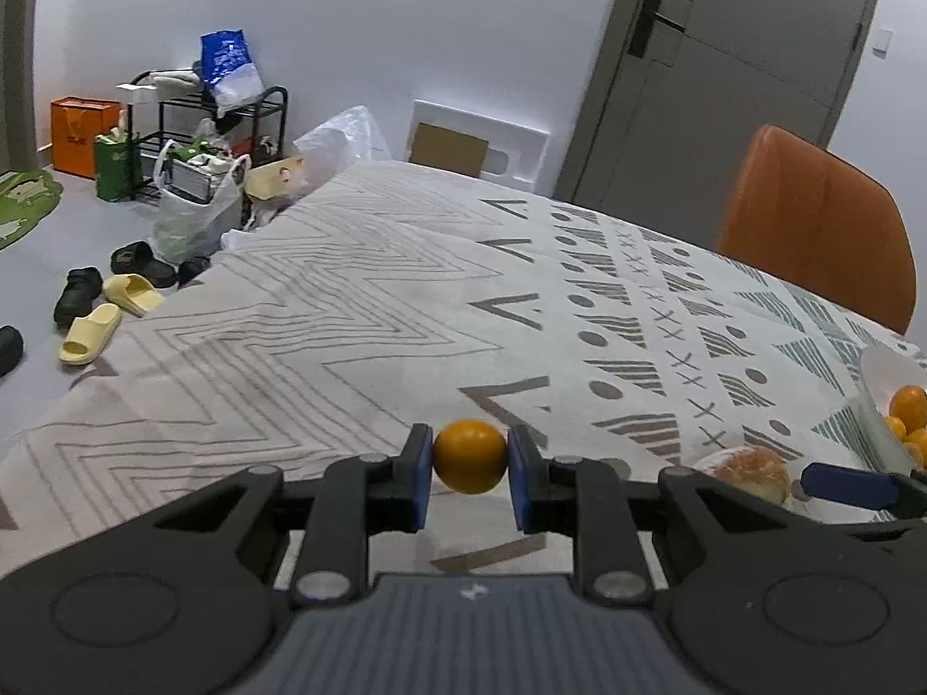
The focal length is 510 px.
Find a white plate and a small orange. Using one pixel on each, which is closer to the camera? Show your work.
White plate: at (884, 371), depth: about 31.4 cm
Small orange: at (468, 450), depth: about 13.2 cm
Compare the depths: 13.2 < 31.4
Closer to the camera: small orange
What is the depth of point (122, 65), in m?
1.542
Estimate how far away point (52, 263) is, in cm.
124.2
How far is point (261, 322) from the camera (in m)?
0.236
